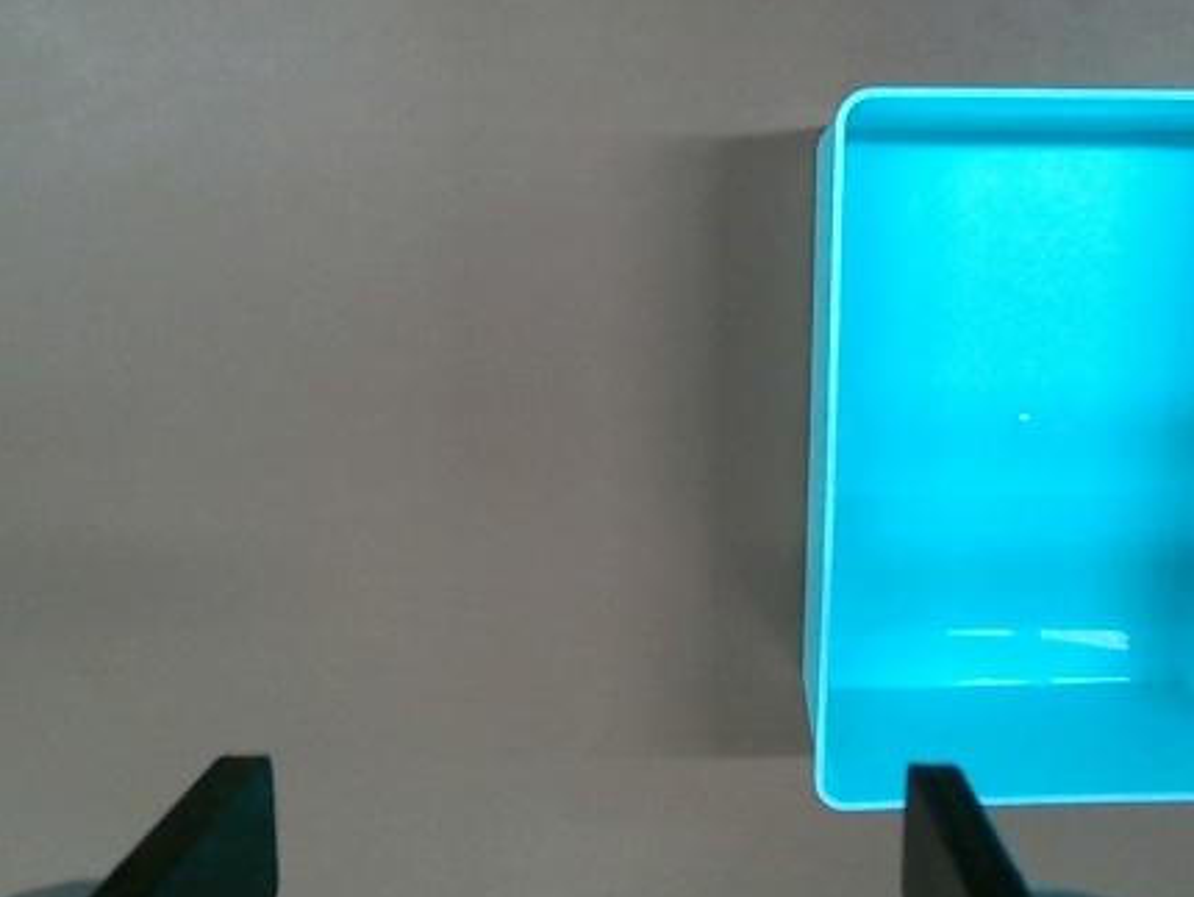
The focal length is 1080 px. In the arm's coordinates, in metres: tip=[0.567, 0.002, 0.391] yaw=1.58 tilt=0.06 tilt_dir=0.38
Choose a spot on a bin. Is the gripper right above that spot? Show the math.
Bin: pixel (826, 448)
Going straight down, the gripper lands at: (625, 386)
Error right in the picture ≈ 0.087 m
Error up in the picture ≈ -0.015 m
Picture right, in the arm's axes = (cos(yaw), sin(yaw)) = (cos(1.58), sin(1.58)) = (-0.009, 1.000)
Picture up, in the arm's axes = (-sin(yaw), cos(yaw)) = (-1.000, -0.009)
Move = error right × picture right + error up × picture up = 0.087 × (-0.009, 1.000) + (-0.015) × (-1.000, -0.009) = (0.014, 0.087) m
New position = tip + move = (0.567, 0.002) + (0.014, 0.087) = (0.581, 0.089) m
Distance to move = √(0.014² + 0.087²) = 0.088 m
Lined up (within 0.02 m)? 0.088 ≥ 0.02, so no
